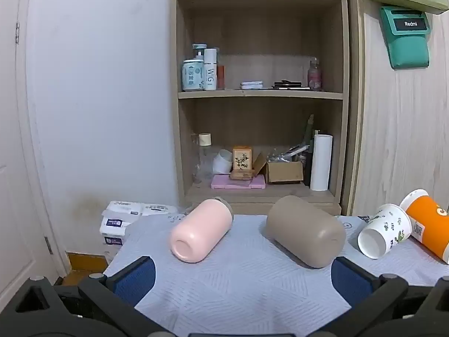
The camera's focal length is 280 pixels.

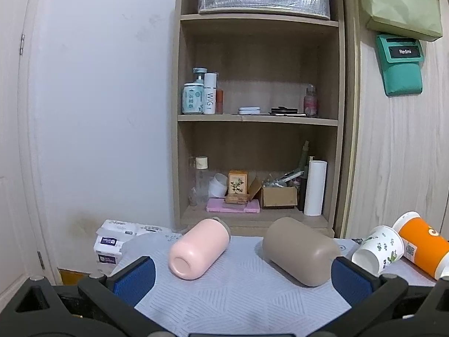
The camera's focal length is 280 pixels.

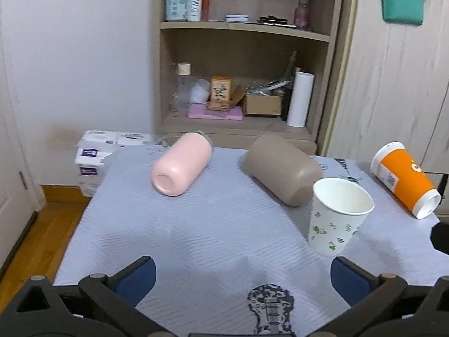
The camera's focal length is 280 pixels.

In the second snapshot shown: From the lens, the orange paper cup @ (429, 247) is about 38 cm away.
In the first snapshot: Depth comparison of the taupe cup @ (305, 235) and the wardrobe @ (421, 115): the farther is the wardrobe.
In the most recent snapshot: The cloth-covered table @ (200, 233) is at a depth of 34 cm.
